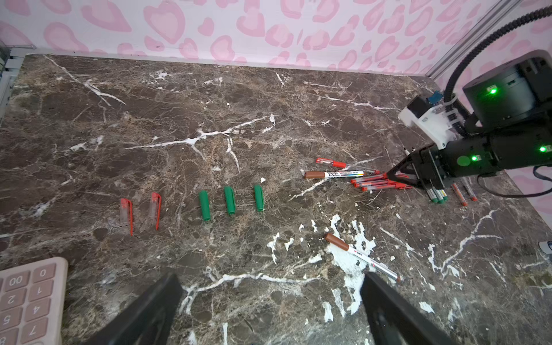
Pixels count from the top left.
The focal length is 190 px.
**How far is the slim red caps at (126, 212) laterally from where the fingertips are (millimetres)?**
left by 197 mm

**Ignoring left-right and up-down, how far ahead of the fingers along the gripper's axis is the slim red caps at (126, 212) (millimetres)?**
about 159 mm

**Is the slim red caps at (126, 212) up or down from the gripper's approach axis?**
down

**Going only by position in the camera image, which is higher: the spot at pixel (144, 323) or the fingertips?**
the fingertips

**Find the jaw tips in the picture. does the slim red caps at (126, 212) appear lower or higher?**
higher

